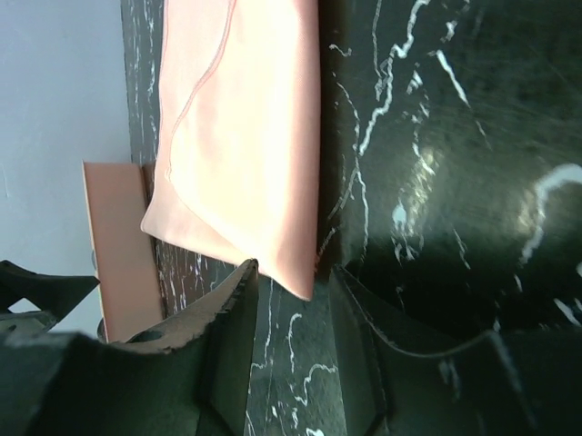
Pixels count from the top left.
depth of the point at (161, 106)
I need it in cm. 38.1 centimetres
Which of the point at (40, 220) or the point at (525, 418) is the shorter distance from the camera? the point at (525, 418)
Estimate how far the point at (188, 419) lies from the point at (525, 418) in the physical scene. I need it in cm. 5.5 centimetres
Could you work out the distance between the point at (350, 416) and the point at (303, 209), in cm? 8.1 centimetres
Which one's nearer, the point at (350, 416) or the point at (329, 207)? the point at (350, 416)
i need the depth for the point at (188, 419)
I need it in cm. 6.4 centimetres
